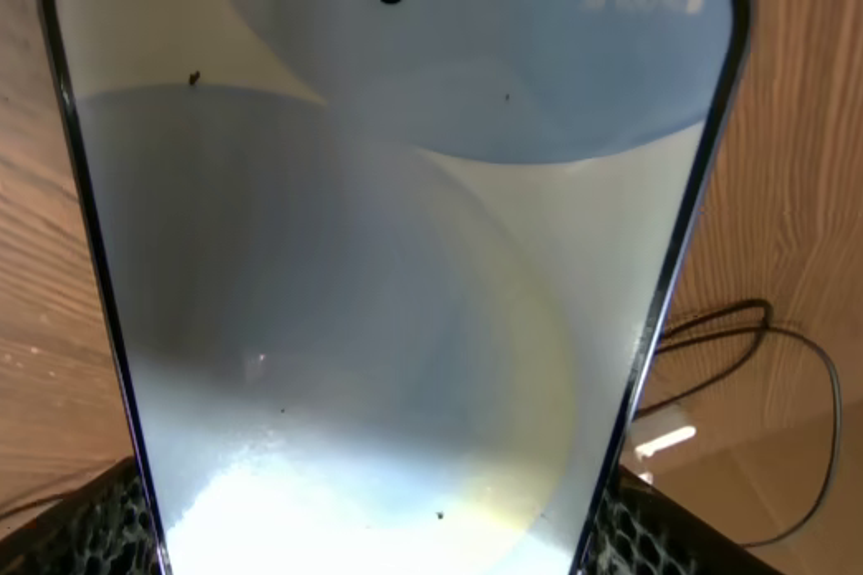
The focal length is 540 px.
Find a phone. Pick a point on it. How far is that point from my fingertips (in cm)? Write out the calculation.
Where the fingertips would meet: at (376, 488), depth ≈ 9.5 cm
Phone: at (389, 175), depth ≈ 6.2 cm
Ahead = object depth - fingertip depth = 6.2 - 9.5 = -3.3 cm
Right of the fingertips ≈ 0.2 cm
Down from the fingertips ≈ -4.8 cm
Straight-line distance = sqrt(ahead^2 + right^2 + down^2) = sqrt((-3.3)^2 + 0.2^2 + (-4.8)^2) = 5.8 cm
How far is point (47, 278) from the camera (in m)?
0.18
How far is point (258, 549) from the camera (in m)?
0.09
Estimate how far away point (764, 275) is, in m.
0.32
